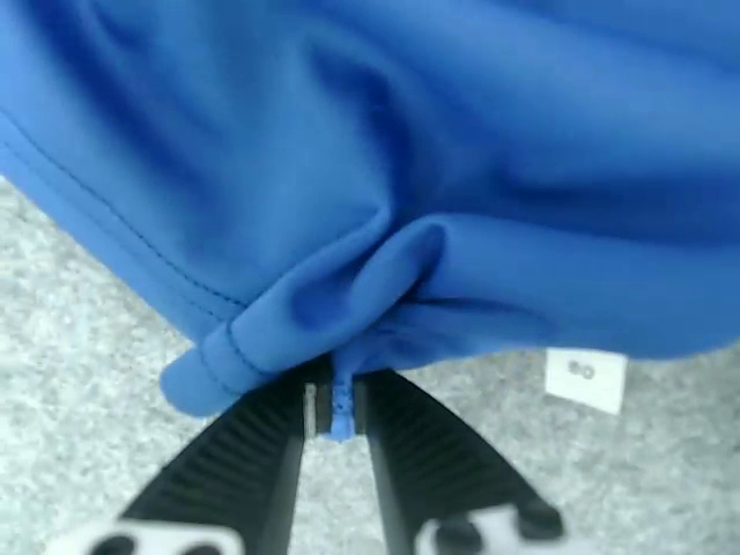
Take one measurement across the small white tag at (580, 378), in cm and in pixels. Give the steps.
Physical size ≈ 1.9 cm
Edge pixels: (545, 373), (625, 385)
Apparent size = √((625 − 545)² + (385 − 373)²) = 81 px
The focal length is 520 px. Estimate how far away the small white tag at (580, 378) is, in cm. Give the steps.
Distance = focal length × physical size ÷ apparent size = 520 × 1.9 ÷ 81 = 12.2 cm
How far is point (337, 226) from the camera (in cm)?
10.7
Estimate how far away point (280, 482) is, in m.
0.089
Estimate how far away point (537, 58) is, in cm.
9.5
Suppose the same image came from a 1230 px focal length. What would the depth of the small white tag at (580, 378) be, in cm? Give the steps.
Distance = focal length × physical size ÷ apparent size = 1230 × 1.9 ÷ 81 = 28.9 cm
